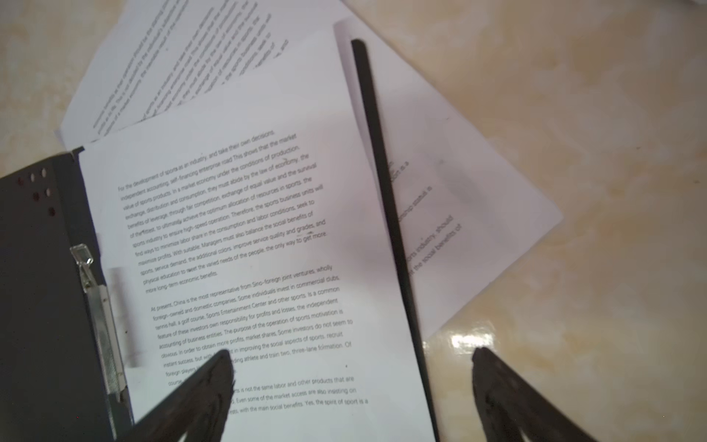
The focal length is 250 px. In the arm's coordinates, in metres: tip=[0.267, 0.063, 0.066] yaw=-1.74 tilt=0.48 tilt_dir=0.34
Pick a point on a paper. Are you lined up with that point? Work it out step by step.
Paper: at (246, 256)
Where the gripper would land: (371, 308)
Error right in the image ≈ -0.082 m
Error up in the image ≈ 0.025 m
Image right, in the arm's axes = (cos(yaw), sin(yaw)) = (cos(-1.74), sin(-1.74)) = (-0.168, -0.986)
Image up, in the arm's axes = (-sin(yaw), cos(yaw)) = (0.986, -0.168)
Move = error right × image right + error up × image up = -0.082 × (-0.168, -0.986) + 0.025 × (0.986, -0.168) = (0.038, 0.077) m
New position = tip + move = (0.267, 0.063) + (0.038, 0.077) = (0.305, 0.140) m
Length of the move = √(0.038² + 0.077²) = 0.086 m
Lined up (within 0.02 m)? 0.086 ≥ 0.02, so no
